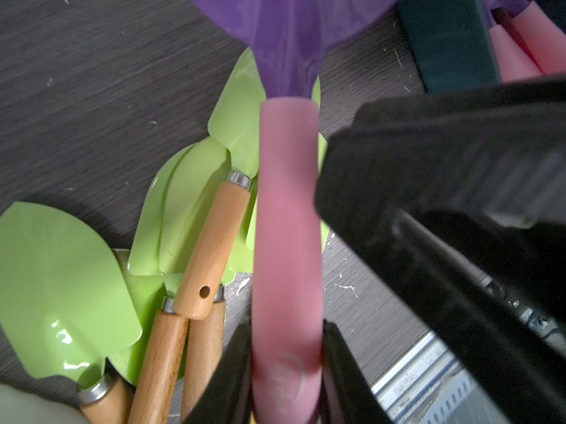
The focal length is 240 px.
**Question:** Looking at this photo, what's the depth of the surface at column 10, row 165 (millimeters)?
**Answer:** Approximately 129 mm

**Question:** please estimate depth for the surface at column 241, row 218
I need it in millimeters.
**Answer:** Approximately 158 mm

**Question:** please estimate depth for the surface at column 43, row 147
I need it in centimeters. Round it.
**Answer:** Approximately 13 cm

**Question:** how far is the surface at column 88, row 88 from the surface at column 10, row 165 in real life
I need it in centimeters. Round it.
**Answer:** Approximately 6 cm

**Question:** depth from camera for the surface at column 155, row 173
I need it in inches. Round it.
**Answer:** Approximately 6 in

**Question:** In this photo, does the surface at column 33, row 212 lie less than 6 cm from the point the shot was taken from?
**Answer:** No

